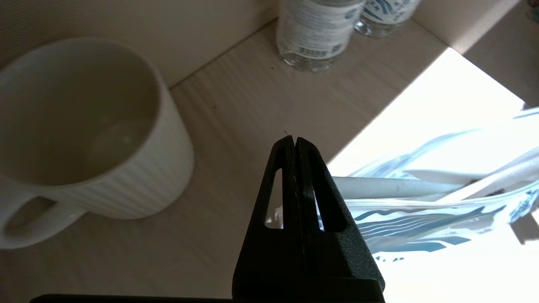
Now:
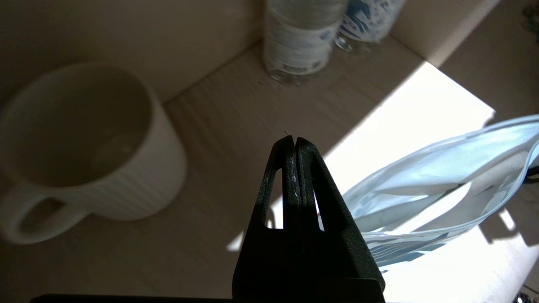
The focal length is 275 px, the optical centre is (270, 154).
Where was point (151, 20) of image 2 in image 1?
out of view
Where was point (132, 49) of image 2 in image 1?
[133, 25]
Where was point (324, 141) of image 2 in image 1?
[341, 132]
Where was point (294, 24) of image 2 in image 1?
[317, 0]
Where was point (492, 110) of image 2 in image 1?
[520, 100]
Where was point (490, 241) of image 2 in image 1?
[522, 242]
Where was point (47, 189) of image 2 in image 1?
[36, 187]
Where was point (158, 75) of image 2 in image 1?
[161, 57]
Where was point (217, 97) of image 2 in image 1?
[225, 83]
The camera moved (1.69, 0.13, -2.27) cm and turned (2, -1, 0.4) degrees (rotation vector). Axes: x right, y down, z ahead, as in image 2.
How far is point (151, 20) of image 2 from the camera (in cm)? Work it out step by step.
In image 1: out of view, so can't triangulate
Estimated depth ≈ 20.4 cm
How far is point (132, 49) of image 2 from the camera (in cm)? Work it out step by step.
In image 1: (133, 25)
Lens distortion: small
Corrected for the turn = (133, 25) rotated by (-2, 1, -0.4) degrees = (140, 38)
Disparity in y = 38 - 49 = -11 px
Pixels from centre = 38 - 154 = -116 px
Depth = (focal length × move down - pixels from centre × move ahead) / disparity = (275 × 0.13 - (-116) × (-2.27)) / (-11) = (35.75 - 263.32) / (-11) = -227.57 / (-11) = 20.7 cm
